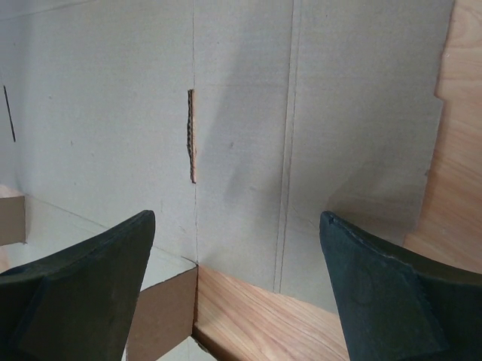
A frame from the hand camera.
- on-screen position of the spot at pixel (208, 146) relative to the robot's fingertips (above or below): above
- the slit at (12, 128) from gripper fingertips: 12 in
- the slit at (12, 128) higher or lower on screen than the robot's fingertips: higher
